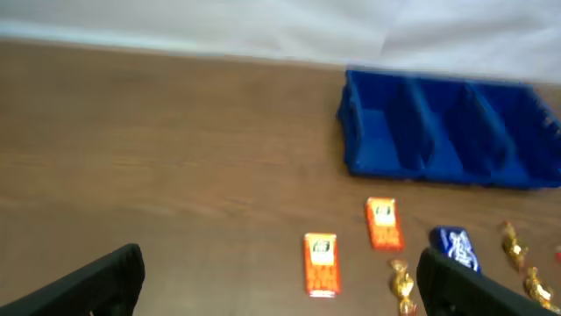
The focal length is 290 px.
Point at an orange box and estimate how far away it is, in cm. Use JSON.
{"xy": [320, 242], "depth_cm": 33.1}
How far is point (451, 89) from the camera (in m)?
0.462
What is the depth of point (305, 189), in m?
0.393
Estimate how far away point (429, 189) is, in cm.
40.9
